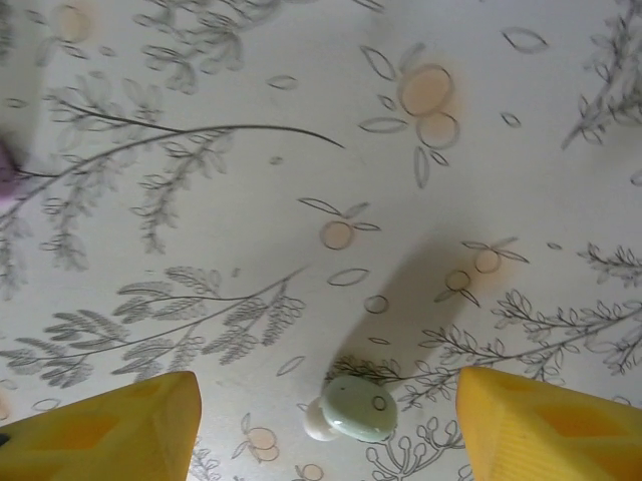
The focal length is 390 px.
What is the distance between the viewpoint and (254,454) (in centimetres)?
13.0

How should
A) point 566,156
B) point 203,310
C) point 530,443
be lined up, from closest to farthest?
1. point 530,443
2. point 566,156
3. point 203,310

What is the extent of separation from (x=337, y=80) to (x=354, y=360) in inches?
3.07

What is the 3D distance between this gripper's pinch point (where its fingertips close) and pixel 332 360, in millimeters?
24

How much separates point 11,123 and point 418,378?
0.139 m

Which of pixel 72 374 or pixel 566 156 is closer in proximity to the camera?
pixel 566 156

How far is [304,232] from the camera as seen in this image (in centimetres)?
10.8

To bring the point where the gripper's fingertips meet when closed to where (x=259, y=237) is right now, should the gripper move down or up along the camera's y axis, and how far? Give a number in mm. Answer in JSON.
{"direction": "up", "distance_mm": 36}

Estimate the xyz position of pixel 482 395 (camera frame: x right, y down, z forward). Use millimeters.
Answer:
(33, 32, 80)

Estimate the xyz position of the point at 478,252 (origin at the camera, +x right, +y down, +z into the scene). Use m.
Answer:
(0.041, 0.003, 0.103)

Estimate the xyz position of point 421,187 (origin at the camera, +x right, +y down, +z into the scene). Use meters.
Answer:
(0.025, -0.013, 0.101)

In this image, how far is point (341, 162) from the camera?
102mm

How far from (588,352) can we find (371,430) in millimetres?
63

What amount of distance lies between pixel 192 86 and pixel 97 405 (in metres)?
0.078

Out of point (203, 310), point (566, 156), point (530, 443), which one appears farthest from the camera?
point (203, 310)

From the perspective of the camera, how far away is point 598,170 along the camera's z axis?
95 millimetres

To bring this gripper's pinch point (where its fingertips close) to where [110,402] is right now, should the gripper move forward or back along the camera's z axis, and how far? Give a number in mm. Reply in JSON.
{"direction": "back", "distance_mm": 19}

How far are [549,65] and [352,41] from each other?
0.046 metres

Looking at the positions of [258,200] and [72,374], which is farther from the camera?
[72,374]

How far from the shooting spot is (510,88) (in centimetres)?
9.3

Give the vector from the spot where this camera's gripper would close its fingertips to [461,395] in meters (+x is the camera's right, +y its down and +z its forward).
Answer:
(0.031, 0.001, -0.001)

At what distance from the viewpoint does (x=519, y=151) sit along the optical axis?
0.096 metres

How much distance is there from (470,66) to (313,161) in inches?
1.74

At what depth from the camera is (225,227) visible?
0.363ft

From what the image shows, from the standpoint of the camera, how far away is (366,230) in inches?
4.16

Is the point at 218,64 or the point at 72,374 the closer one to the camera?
the point at 218,64

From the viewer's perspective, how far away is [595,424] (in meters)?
0.068
